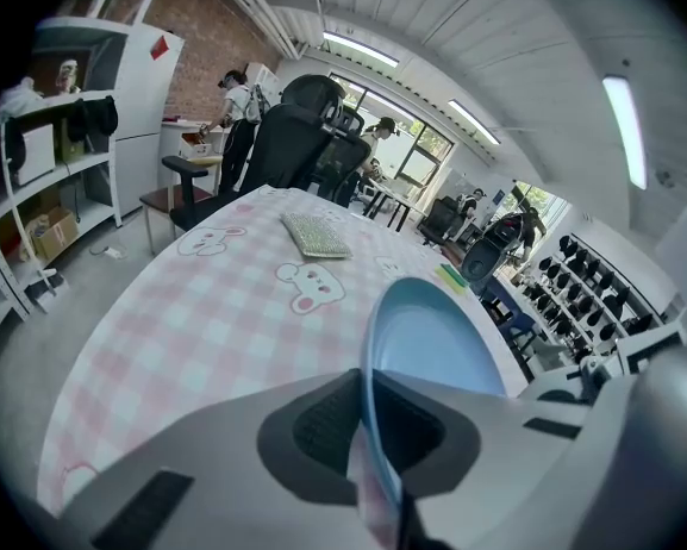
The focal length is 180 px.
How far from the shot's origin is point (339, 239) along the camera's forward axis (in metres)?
0.310

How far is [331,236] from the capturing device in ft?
1.002

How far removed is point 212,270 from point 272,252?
80mm

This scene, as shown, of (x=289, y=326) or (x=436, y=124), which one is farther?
(x=436, y=124)

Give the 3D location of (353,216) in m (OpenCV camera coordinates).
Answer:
(0.025, -0.166, 0.489)

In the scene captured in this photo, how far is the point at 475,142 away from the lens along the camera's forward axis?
3.144 m

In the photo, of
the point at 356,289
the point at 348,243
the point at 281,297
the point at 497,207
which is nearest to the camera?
the point at 281,297

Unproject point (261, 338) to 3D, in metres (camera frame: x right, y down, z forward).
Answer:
(-0.071, 0.054, 0.143)

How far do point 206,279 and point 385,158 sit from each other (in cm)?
478.4

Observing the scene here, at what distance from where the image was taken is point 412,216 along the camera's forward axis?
4.023 m

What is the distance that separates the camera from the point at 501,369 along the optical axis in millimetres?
242

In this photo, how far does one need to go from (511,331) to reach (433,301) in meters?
1.959

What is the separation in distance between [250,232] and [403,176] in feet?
16.131

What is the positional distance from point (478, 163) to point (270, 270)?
5.534 metres

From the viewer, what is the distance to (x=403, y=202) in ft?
5.968

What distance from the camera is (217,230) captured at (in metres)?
0.228

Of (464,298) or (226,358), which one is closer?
(226,358)

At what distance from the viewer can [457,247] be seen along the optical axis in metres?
4.376

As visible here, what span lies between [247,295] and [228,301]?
0.065 feet

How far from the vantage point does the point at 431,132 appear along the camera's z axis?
11.115 ft

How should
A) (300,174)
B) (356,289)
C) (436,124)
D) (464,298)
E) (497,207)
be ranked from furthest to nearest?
1. (497,207)
2. (436,124)
3. (300,174)
4. (464,298)
5. (356,289)

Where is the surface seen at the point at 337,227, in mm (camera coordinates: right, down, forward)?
(-14, -103, 384)

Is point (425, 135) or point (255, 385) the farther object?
point (425, 135)
